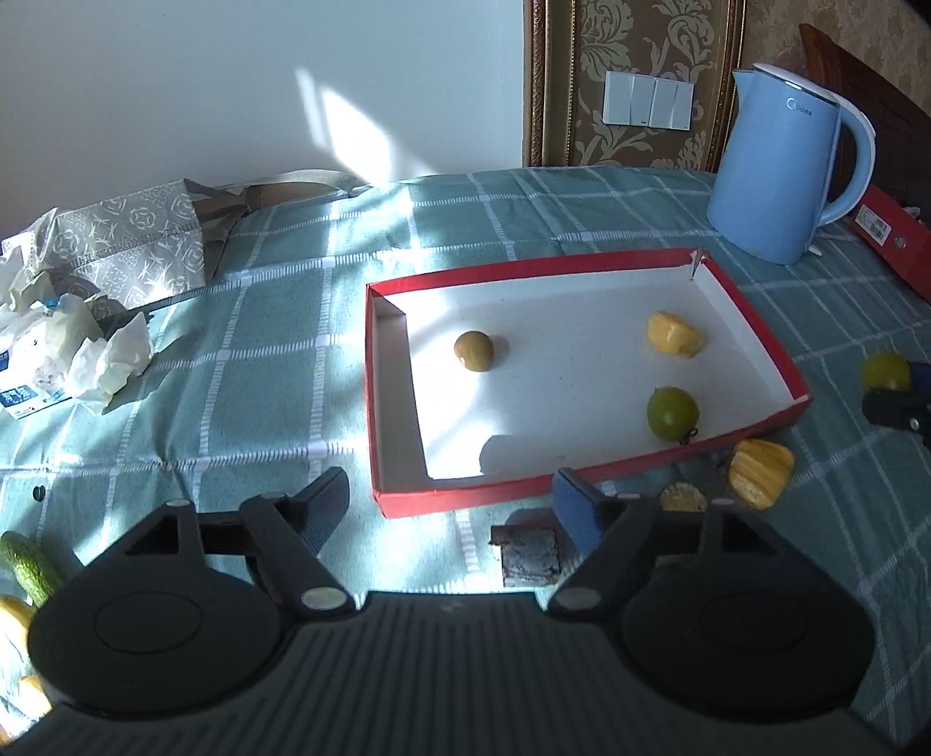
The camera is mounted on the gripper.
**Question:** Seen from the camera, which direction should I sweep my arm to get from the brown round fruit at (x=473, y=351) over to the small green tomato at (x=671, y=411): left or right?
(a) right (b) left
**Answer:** (a)

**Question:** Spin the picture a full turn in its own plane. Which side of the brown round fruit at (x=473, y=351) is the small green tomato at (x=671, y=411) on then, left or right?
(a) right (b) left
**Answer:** (a)

